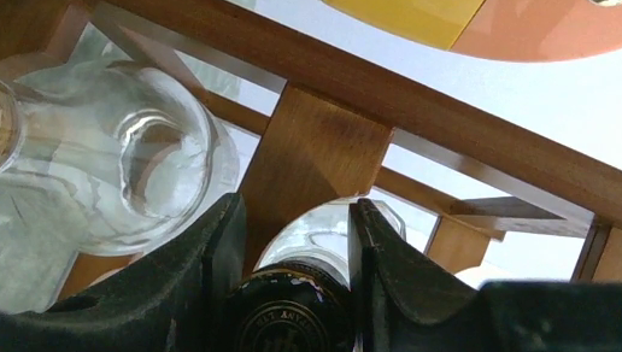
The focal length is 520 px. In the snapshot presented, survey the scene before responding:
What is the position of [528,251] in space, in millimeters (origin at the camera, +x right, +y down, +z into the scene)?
(292, 101, 705)

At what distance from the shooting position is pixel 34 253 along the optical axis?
30.5 centimetres

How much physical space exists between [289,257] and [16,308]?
25.5cm

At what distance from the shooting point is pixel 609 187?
150mm

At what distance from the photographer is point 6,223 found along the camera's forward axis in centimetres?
26.1

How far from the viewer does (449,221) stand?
34.5 cm

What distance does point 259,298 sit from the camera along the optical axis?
0.105 metres

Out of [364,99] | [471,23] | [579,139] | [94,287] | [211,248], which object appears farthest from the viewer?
[579,139]

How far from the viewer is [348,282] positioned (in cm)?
12.1

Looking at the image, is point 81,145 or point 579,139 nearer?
point 81,145

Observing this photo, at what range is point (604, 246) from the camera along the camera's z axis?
0.156m

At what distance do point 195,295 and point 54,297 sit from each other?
31.2 cm

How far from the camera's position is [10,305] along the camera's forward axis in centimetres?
30.5

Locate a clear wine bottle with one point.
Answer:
(285, 341)

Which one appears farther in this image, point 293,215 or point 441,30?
point 441,30

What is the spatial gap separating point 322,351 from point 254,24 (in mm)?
101

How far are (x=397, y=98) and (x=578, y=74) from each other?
418mm

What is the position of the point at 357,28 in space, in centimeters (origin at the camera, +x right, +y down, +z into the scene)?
(4.9, -15.5, 53.8)
